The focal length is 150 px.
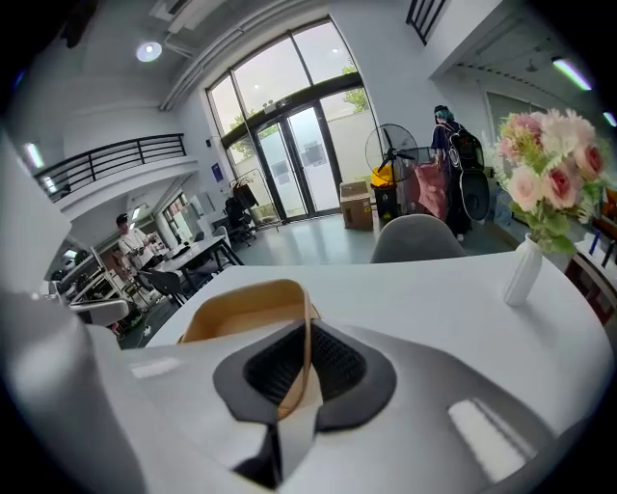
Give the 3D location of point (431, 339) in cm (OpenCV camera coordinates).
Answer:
(19.8, 14.8, 16.8)

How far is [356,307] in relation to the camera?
0.280m

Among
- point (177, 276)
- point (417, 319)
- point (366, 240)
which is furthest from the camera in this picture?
point (366, 240)

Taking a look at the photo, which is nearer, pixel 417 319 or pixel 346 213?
pixel 417 319

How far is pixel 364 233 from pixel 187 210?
5001mm

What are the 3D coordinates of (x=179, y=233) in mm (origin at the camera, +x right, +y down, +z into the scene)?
(-5558, -568, 5119)

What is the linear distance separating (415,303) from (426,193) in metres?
2.085

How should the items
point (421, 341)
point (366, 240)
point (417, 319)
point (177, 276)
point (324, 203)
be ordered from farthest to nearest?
point (324, 203), point (366, 240), point (177, 276), point (417, 319), point (421, 341)

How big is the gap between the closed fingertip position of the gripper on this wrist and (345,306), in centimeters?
21.7

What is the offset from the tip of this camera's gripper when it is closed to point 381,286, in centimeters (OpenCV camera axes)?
(17.4, 3.6, 19.8)

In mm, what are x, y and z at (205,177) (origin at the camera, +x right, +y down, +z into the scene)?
(-2908, -1999, 3425)

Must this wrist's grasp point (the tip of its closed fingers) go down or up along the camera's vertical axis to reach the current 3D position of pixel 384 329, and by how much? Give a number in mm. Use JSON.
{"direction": "down", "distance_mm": 92}

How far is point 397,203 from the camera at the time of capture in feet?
7.208

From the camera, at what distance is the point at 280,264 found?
216.4cm

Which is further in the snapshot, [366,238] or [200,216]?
[200,216]

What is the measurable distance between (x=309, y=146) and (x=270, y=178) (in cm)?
122.1

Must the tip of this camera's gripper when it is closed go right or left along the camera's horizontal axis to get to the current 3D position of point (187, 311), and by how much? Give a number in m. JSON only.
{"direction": "left", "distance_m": 0.427}

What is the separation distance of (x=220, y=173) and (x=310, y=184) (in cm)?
242.9

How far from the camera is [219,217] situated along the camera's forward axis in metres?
3.970

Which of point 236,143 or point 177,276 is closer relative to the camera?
point 177,276

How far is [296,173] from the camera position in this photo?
3.075 metres

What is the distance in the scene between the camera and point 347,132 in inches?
93.31

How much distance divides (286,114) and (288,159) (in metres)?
0.997

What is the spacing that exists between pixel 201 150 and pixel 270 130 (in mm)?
2063

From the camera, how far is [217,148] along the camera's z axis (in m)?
2.925

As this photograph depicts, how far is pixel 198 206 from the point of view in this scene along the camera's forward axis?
3.622 meters

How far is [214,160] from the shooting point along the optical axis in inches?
122.13
